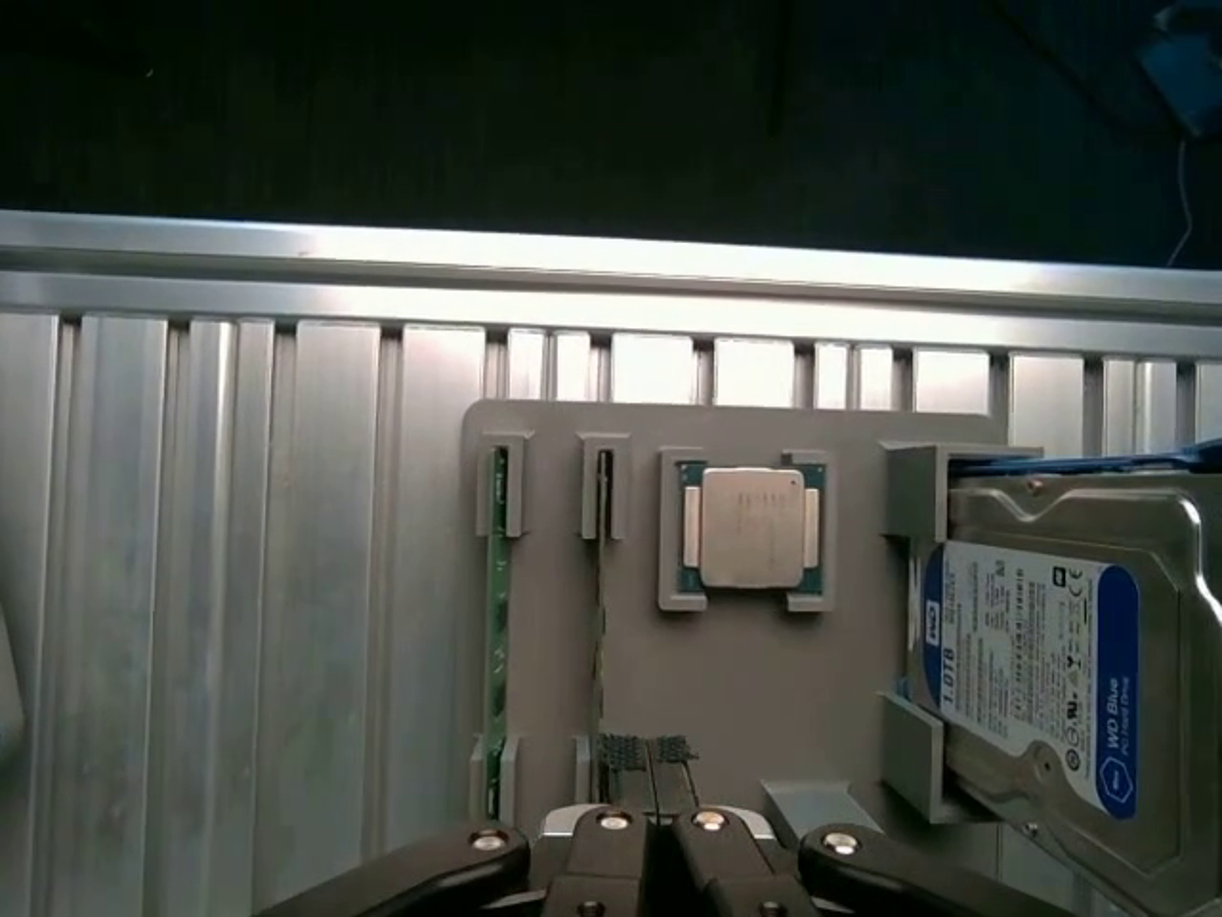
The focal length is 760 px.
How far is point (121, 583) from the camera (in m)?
0.276
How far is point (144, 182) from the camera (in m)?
1.091
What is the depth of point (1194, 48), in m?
1.211
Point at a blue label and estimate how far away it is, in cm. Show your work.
Location: (1117, 591)
Endpoints: (1117, 568), (1117, 818)
Span in the image = 818 - 568 = 250 px
True span ≈ 5.8 cm
Depth = focal length · true span / span in the image = 760 · 5.8 / 250 = 17.6 cm
